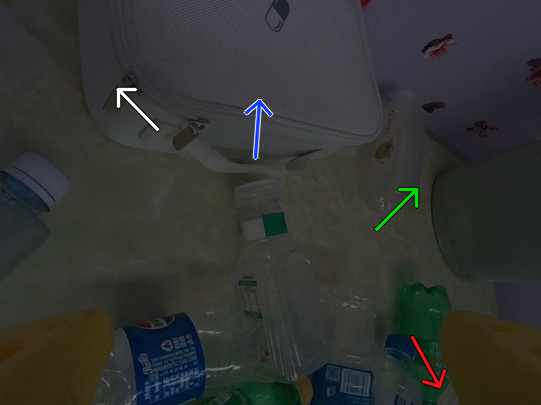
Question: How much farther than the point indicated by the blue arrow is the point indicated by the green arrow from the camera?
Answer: Approximately 0.206 meters.

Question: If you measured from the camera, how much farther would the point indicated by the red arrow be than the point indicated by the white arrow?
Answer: Approximately 0.202 meters.

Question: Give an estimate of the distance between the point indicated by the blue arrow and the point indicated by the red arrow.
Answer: Approximately 0.387 meters.

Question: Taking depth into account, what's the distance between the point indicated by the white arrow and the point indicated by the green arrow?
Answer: Approximately 0.379 meters.

